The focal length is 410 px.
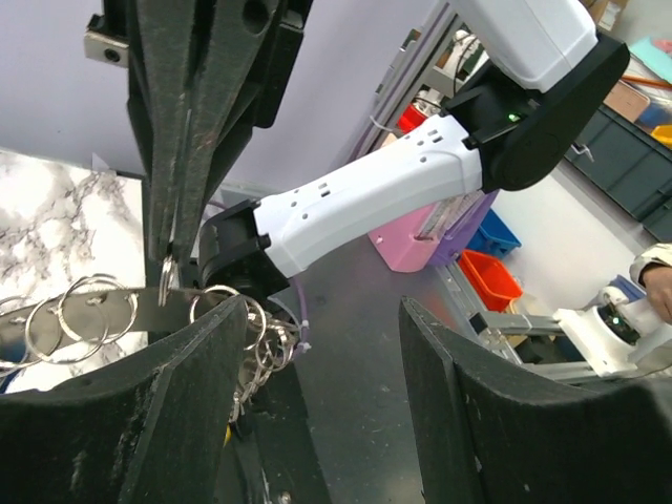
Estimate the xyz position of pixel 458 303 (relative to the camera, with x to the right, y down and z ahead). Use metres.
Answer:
(0.220, 0.086, 0.755)

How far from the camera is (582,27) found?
272 millimetres

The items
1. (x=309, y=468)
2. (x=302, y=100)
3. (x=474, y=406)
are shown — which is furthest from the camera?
(x=302, y=100)

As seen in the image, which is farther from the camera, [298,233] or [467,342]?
[298,233]

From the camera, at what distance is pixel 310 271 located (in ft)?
1.979

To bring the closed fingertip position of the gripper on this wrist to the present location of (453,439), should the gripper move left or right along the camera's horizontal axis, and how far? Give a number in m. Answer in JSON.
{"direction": "right", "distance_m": 0.029}

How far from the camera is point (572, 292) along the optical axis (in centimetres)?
215.4

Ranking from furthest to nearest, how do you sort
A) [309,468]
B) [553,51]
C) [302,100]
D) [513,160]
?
[302,100]
[309,468]
[513,160]
[553,51]

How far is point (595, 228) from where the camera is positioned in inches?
81.54

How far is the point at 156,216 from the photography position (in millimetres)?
128

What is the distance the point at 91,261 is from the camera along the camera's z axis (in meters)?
0.430

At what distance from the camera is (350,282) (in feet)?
2.075

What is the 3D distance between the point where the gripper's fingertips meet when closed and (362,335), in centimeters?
42.5

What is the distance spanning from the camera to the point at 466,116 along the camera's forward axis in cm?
33.7

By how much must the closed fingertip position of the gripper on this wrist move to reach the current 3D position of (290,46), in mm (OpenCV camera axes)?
(-13, -101, 10)

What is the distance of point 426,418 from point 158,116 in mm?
114

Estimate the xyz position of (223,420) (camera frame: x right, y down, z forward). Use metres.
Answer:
(-0.034, 0.047, 0.119)

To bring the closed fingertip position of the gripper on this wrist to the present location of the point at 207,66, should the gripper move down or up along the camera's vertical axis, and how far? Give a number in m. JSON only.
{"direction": "up", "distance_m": 0.075}

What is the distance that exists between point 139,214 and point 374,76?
0.393 metres

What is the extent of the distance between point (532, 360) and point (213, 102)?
0.848 metres

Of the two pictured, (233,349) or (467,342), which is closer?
(467,342)

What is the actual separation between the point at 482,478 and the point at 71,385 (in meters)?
0.072

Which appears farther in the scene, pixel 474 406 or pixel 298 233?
pixel 298 233

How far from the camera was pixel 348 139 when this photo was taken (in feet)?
2.266

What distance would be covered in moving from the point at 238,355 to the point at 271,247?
0.208m

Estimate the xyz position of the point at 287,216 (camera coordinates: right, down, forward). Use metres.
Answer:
(-0.043, -0.034, 0.345)

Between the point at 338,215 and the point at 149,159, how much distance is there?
199 millimetres
